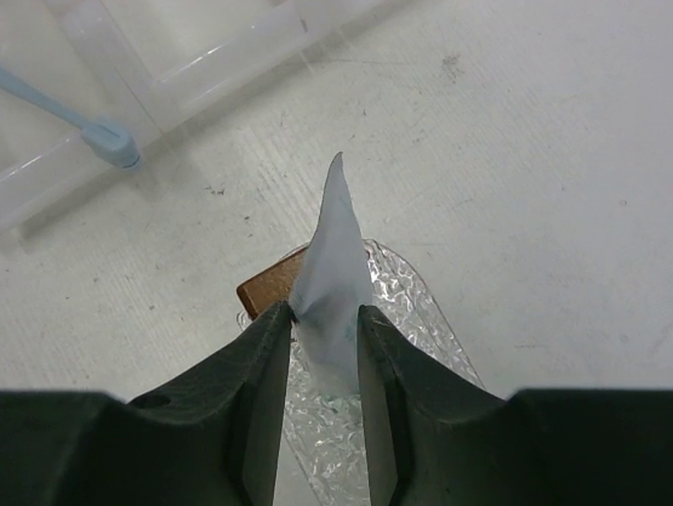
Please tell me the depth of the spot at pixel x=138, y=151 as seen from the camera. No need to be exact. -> 0.28 metres
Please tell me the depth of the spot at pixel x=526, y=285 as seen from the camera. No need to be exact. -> 0.30 metres
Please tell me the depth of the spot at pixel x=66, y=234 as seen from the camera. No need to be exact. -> 0.30 metres
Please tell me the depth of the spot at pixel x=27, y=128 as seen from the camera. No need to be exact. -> 0.30 metres
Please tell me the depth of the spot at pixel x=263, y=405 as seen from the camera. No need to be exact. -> 0.09 metres
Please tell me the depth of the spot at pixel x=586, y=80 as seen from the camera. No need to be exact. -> 0.32 metres
